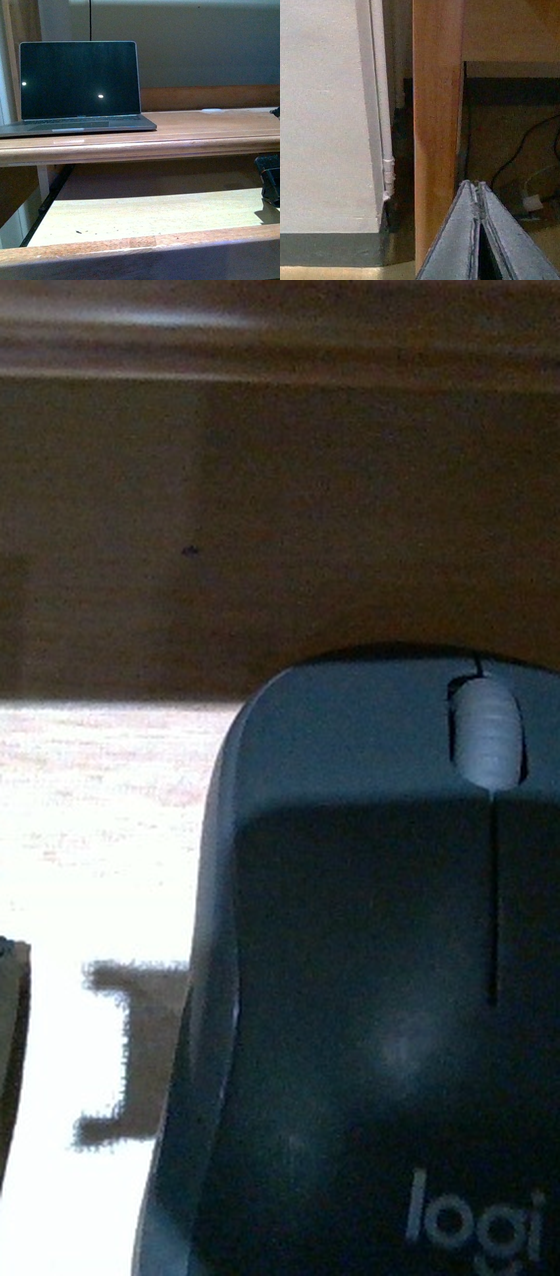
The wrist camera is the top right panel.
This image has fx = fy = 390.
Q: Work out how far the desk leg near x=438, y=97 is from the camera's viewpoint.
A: Roughly 320 mm from the viewpoint.
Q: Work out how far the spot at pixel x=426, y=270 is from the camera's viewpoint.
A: Roughly 70 mm from the viewpoint.
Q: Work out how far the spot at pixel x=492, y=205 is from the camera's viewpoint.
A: Roughly 88 mm from the viewpoint.
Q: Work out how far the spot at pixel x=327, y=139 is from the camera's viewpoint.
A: Roughly 721 mm from the viewpoint.
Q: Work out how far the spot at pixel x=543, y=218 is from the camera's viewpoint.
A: Roughly 1054 mm from the viewpoint.
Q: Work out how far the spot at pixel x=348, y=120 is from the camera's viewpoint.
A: Roughly 700 mm from the viewpoint.
